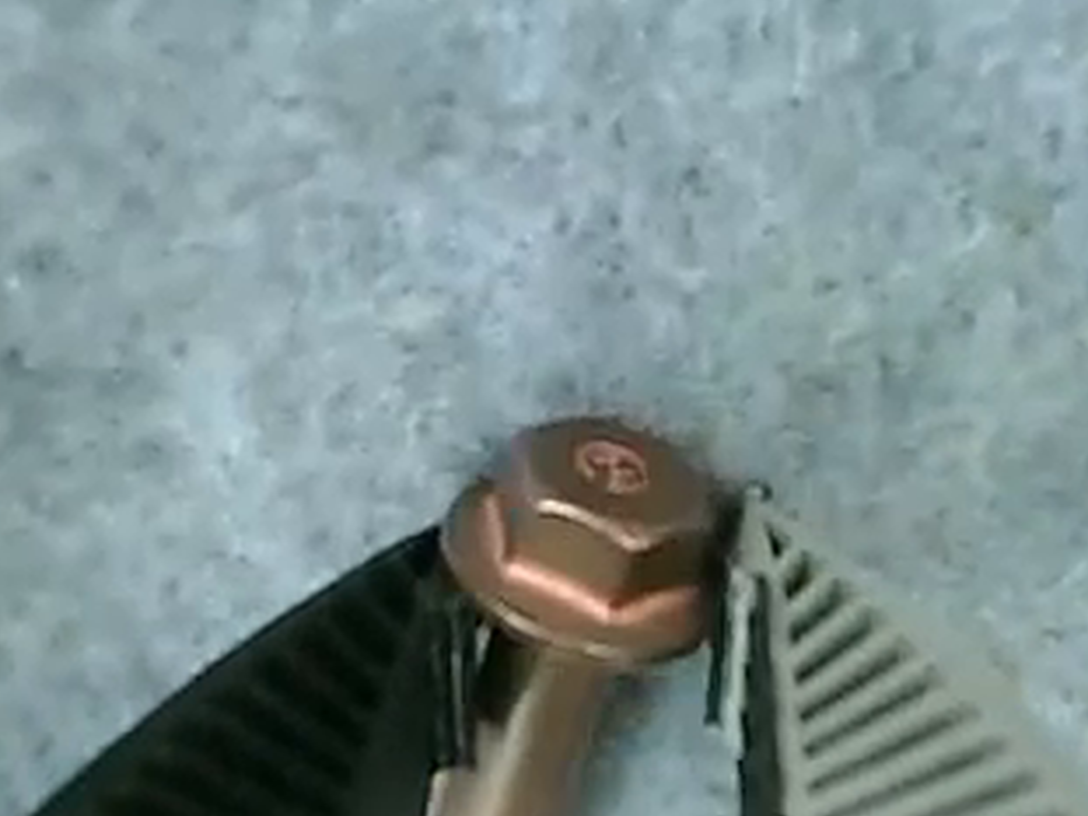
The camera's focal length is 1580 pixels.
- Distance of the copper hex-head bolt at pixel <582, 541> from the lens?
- 11.0 cm
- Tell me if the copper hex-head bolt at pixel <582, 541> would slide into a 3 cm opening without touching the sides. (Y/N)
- Y
